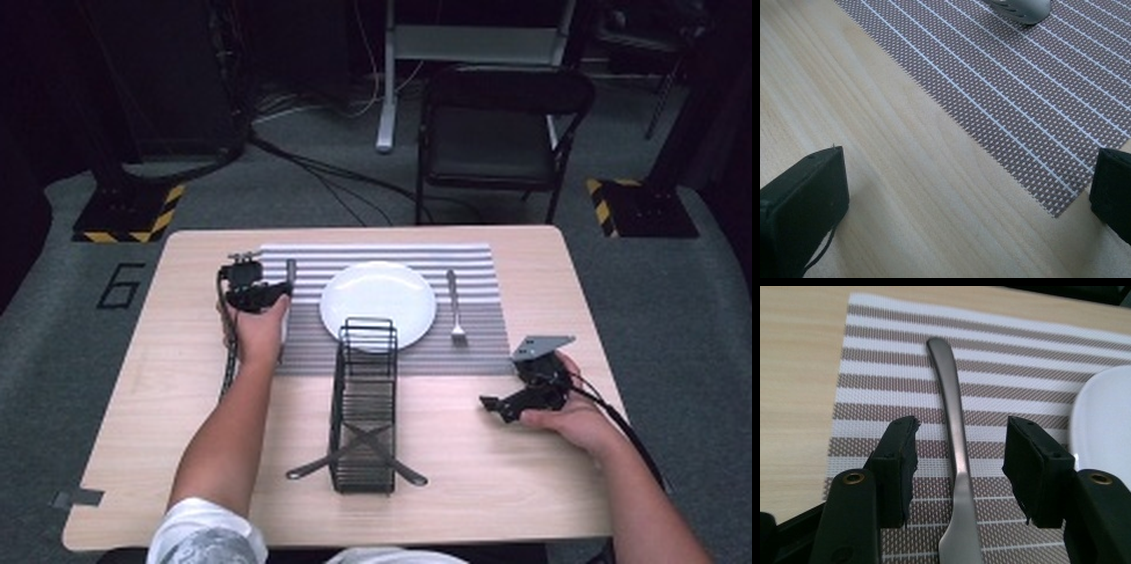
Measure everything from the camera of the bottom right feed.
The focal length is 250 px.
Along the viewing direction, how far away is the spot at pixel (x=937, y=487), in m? 0.135
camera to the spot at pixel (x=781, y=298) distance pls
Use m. 0.177
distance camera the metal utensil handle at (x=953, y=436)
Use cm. 15.1
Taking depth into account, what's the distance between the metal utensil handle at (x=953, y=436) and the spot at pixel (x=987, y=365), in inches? 2.8
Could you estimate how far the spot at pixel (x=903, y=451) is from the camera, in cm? 7.9
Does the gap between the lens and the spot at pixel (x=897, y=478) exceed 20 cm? No
